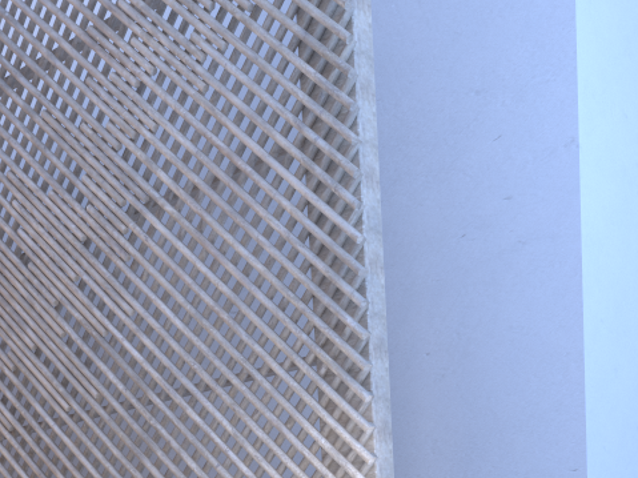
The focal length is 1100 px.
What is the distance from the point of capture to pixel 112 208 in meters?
5.19

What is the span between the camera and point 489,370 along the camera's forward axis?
512cm

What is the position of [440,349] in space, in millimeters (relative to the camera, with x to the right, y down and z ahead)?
(556, 468, 5322)

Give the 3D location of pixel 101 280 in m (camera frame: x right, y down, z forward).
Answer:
(-0.94, 0.15, 5.17)

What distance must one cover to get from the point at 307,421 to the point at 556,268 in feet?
4.21

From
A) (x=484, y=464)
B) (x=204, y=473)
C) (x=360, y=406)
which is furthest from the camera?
(x=484, y=464)

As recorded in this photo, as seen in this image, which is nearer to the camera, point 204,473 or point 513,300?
point 204,473

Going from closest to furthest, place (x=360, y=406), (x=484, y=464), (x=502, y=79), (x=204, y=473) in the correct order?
(x=360, y=406) < (x=204, y=473) < (x=484, y=464) < (x=502, y=79)

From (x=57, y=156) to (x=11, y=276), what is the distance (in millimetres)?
558

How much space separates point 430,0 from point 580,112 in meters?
0.95

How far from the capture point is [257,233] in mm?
4697

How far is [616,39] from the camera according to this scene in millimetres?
5442

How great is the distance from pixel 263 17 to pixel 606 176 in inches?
80.7

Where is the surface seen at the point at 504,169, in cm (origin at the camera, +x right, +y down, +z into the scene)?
(77, -24, 529)

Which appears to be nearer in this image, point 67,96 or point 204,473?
point 204,473

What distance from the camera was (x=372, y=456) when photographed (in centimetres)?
421

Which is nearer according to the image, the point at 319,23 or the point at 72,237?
the point at 319,23

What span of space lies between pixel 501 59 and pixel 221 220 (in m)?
1.36

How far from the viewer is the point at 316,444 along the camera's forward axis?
4.41m

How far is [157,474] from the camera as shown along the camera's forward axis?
4792mm

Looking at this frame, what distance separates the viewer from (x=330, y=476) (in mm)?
4275

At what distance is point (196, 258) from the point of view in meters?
4.86

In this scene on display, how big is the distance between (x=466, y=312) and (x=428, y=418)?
1.56ft
